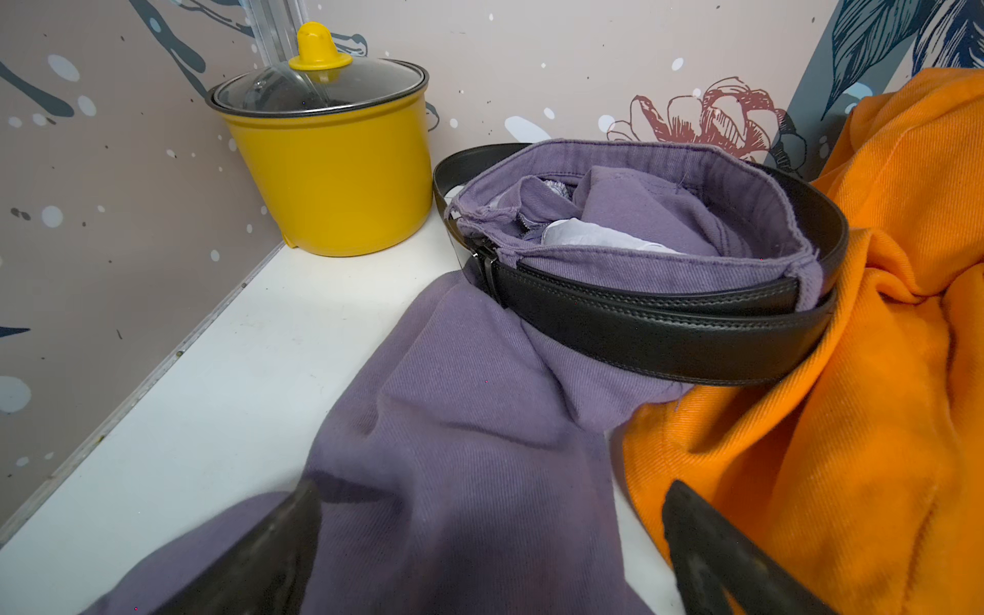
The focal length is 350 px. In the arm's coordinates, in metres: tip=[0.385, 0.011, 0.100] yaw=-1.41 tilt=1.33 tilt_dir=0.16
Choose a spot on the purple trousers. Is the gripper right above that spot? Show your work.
Purple trousers: pixel (479, 400)
Where the gripper would land: (488, 562)
Offset right in the picture ≈ -0.005 m
Offset up in the picture ≈ 0.066 m
Picture right, in the arm's axes = (cos(yaw), sin(yaw)) = (cos(-1.41), sin(-1.41)) = (0.160, -0.987)
Picture up, in the arm's axes = (-sin(yaw), cos(yaw)) = (0.987, 0.160)
Move = offset right · picture right + offset up · picture up = -0.005 · (0.160, -0.987) + 0.066 · (0.987, 0.160) = (0.064, 0.015) m
New position = tip + move = (0.385, 0.011) + (0.064, 0.015) = (0.449, 0.026) m
Distance to move = √(0.064² + 0.015²) = 0.066 m
Lined up (within 0.02 m)? 0.066 ≥ 0.02, so no
